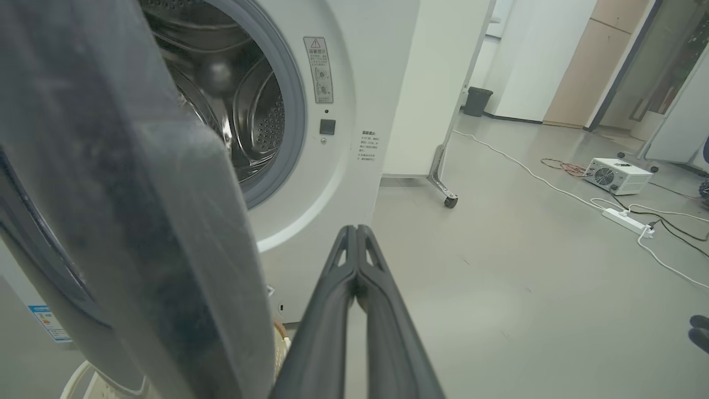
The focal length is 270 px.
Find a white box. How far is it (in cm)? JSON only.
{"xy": [618, 176], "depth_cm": 163.9}
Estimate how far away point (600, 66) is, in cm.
328.7
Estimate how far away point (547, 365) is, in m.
0.631
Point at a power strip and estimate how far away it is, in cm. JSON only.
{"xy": [628, 222], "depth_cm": 132.2}
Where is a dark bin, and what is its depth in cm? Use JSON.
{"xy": [477, 101], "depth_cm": 333.7}
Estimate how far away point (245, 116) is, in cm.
65.0
